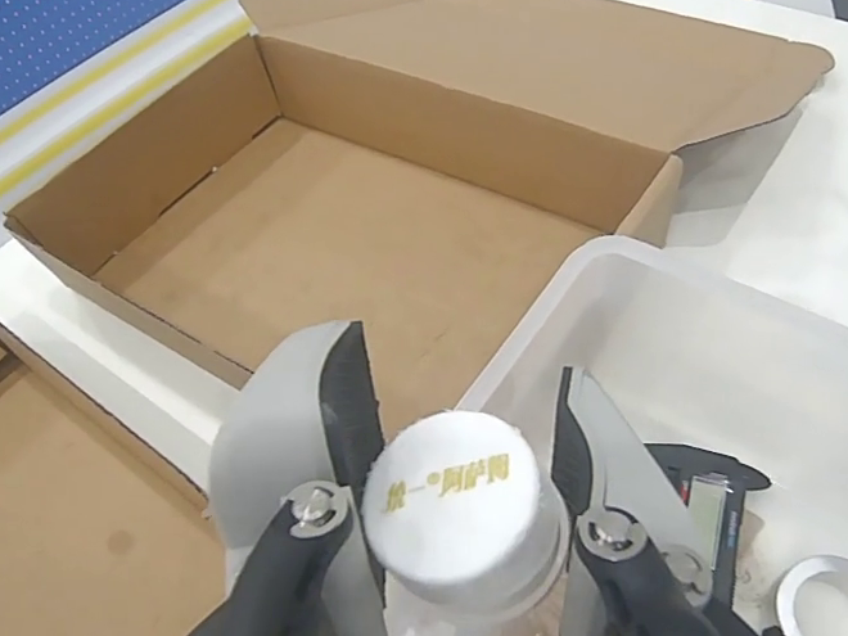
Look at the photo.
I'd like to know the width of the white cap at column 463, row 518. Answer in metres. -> 0.031 metres
